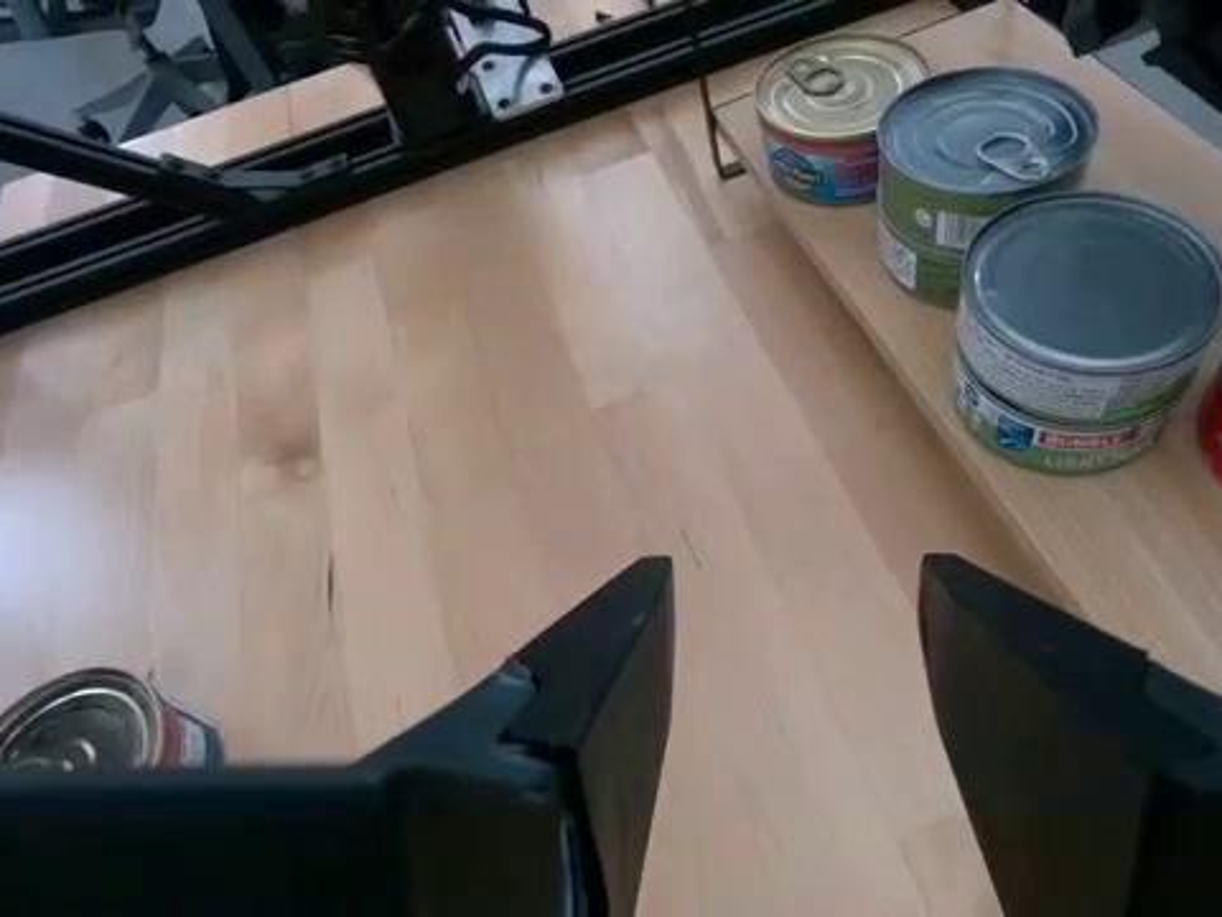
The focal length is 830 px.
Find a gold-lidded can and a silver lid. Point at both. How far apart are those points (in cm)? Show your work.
Gold-lidded can: at (92, 722), depth ≈ 32.2 cm
Silver lid: at (986, 131), depth ≈ 33.6 cm
Difference in the image plane ≈ 42.6 cm
Depth difference = 33.6 - 32.2 = 1.4 cm
Total distance = √(difference in the image plane² + depth difference²) = √(42.6² + 1.4²) = 42.6 cm
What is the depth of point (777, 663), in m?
0.338
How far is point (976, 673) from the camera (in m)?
0.088
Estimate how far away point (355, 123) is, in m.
0.583
